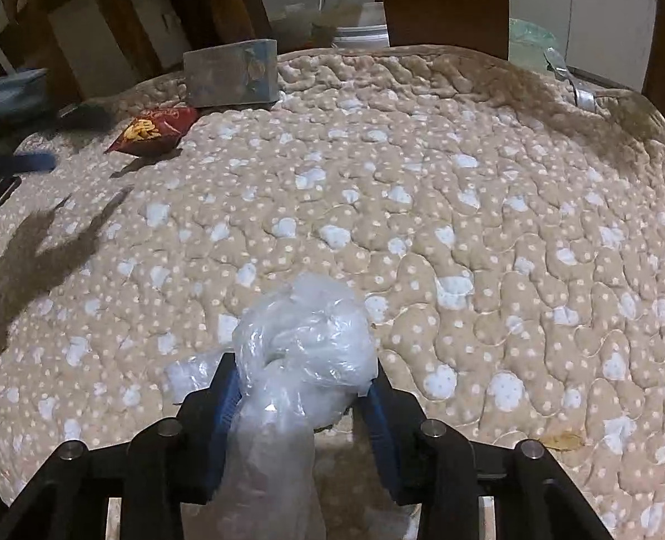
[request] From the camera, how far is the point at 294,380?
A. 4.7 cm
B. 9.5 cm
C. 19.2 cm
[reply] B
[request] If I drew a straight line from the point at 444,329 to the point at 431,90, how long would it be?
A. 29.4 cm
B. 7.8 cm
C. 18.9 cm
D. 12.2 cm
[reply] C
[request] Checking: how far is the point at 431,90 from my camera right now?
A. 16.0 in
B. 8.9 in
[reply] B
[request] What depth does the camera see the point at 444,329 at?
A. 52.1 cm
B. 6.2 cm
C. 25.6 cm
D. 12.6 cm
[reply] D
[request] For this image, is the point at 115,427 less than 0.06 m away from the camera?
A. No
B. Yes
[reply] A
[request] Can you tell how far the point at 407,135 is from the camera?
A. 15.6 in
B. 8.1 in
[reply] B
